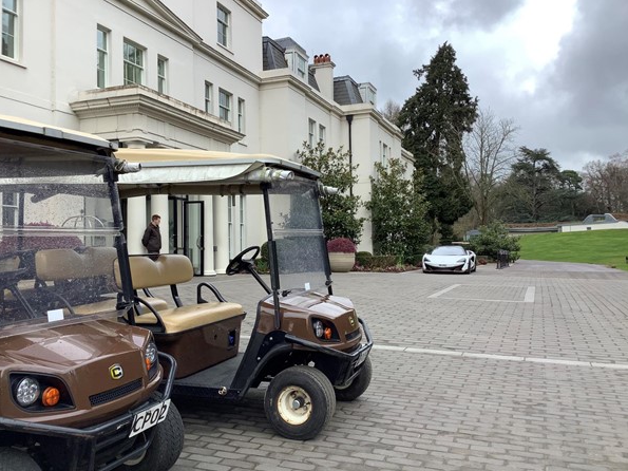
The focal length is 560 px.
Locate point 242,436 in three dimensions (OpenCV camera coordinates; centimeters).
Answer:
(-54, 152, 420)

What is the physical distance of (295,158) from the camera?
24609 mm

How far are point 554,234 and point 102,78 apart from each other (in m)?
69.6

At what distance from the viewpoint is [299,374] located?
4098 mm

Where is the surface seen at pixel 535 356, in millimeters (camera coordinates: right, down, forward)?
(2830, 1543, 7096)

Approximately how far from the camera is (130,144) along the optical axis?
13.9 m

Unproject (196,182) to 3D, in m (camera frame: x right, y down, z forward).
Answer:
(-0.92, -0.42, 4.37)

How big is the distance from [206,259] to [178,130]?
4.83m

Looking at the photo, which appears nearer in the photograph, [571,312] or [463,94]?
[571,312]

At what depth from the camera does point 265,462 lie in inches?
146

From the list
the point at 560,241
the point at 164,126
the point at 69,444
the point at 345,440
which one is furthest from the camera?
the point at 560,241

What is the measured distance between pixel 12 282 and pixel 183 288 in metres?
10.3

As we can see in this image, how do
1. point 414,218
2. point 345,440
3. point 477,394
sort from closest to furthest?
point 345,440 < point 477,394 < point 414,218

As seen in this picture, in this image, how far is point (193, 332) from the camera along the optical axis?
14.5ft

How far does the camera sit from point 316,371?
13.6 ft

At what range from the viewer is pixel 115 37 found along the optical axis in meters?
15.3

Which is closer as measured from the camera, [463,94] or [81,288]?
[81,288]

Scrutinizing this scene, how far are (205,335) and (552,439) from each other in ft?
9.20

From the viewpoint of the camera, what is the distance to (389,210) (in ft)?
94.1

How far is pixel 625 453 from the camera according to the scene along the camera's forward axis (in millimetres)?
3924

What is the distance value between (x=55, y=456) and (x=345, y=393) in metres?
3.02

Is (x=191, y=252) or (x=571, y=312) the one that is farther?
(x=191, y=252)

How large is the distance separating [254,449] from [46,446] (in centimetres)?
173
